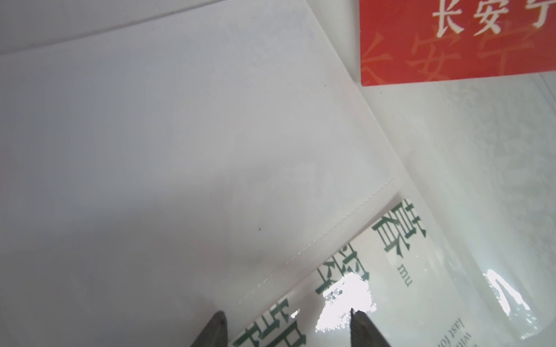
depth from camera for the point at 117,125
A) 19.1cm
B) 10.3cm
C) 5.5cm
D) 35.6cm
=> B) 10.3cm
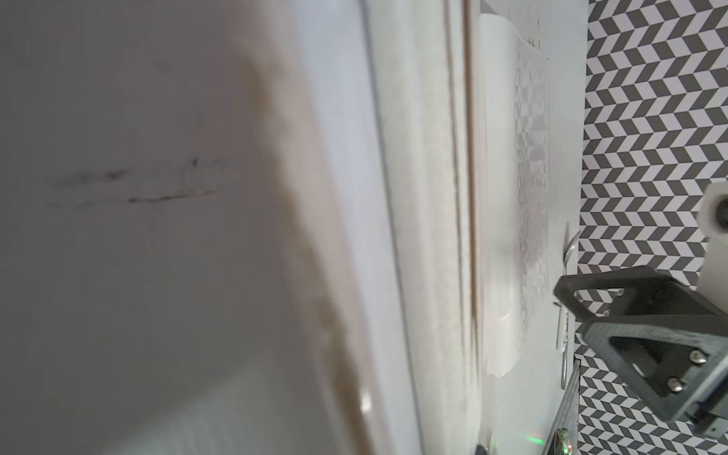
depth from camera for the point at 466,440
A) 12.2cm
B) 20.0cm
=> A) 12.2cm
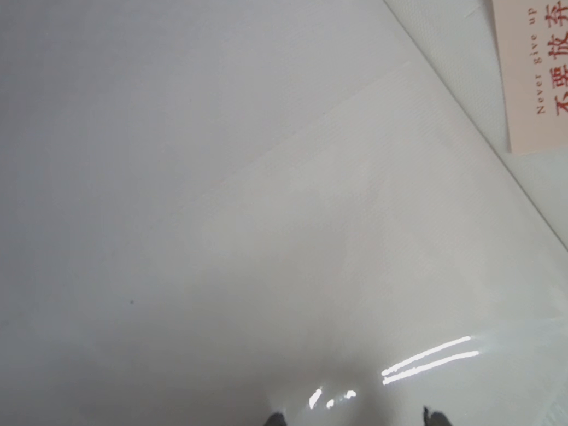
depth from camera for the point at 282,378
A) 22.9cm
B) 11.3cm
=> B) 11.3cm
